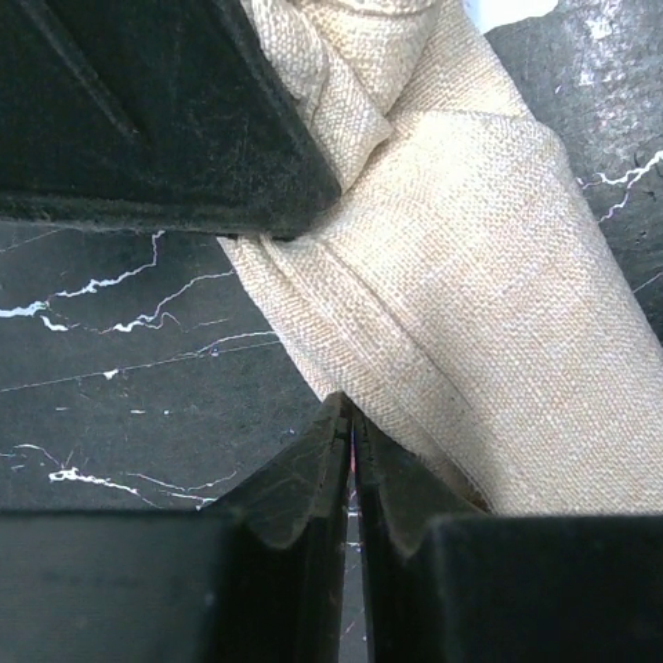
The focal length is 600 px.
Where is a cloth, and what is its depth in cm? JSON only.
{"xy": [450, 307], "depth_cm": 12.6}
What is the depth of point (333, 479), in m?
0.10
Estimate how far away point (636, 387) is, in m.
0.12
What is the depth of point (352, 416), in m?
0.14
